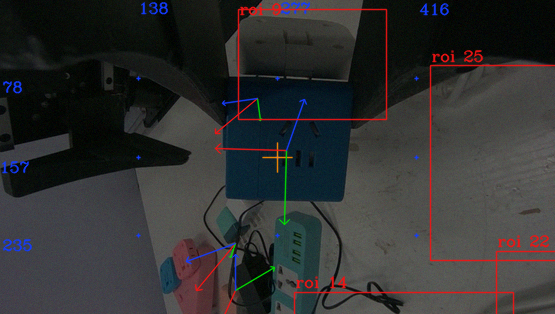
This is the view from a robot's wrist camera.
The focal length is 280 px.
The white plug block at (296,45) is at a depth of 5.3 in.
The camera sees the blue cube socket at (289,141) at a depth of 5.2 in.
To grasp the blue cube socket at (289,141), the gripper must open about 2.3 in.
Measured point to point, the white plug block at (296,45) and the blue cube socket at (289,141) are 1.8 in apart.
